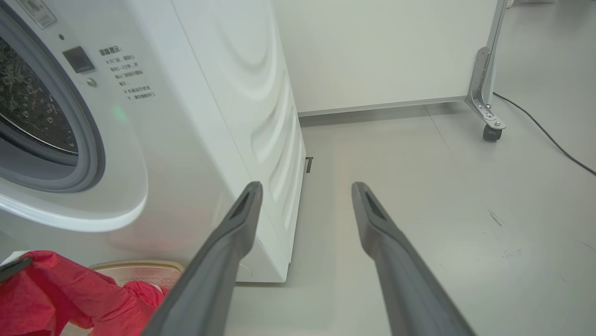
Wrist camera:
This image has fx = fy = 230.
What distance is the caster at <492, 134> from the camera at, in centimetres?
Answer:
64.9 cm, roughly.
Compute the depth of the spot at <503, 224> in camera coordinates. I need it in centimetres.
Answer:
Close to 47.7 cm.
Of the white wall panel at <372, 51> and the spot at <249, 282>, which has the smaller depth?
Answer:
The spot at <249, 282>.
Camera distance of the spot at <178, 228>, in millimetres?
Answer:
I'd estimate 346 mm.
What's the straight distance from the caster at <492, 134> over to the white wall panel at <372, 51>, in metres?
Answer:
~0.437 m
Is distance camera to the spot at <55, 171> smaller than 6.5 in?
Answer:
Nope.
